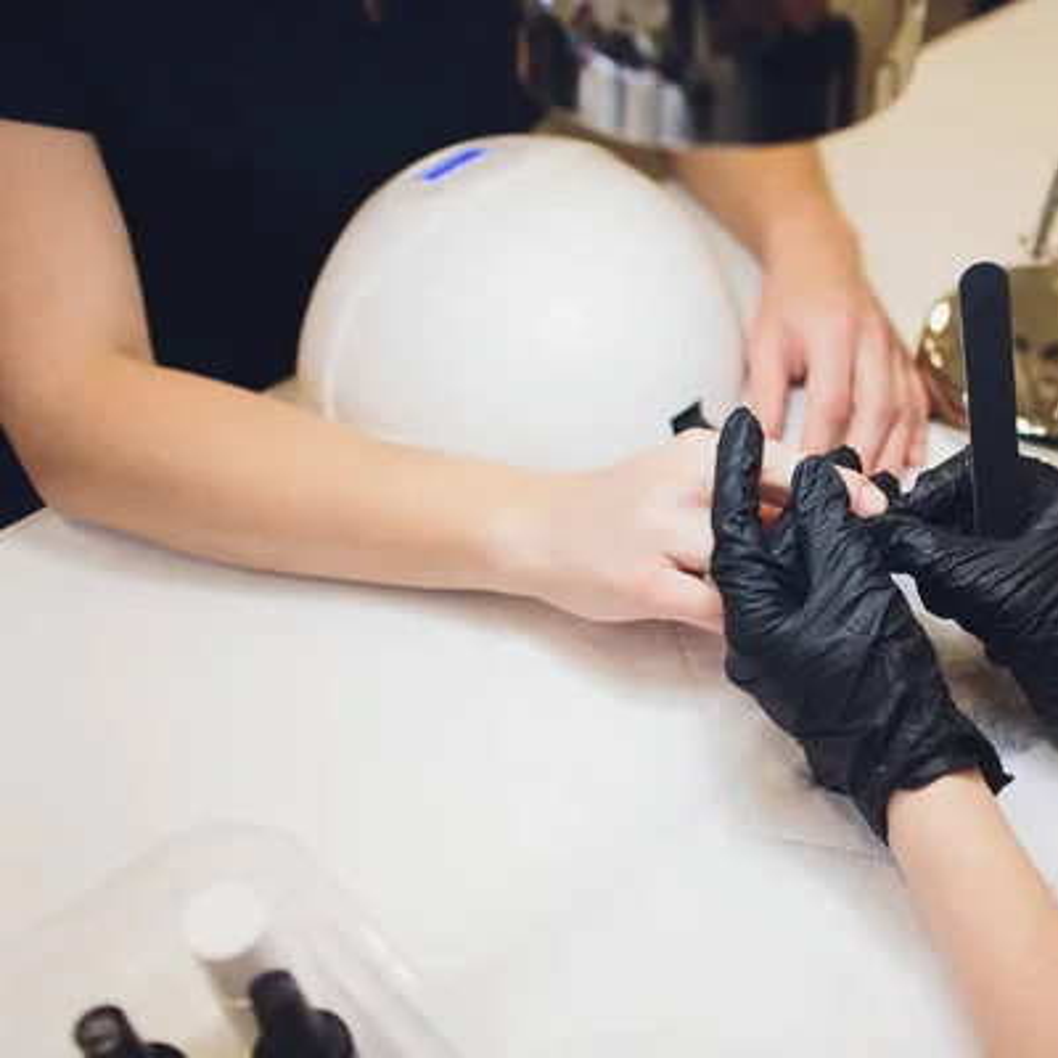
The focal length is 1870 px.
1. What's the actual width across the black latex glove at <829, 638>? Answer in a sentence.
I'd put it at 9.3 centimetres.
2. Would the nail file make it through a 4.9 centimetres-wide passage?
Yep.
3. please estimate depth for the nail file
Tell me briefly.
93.4 centimetres, roughly.
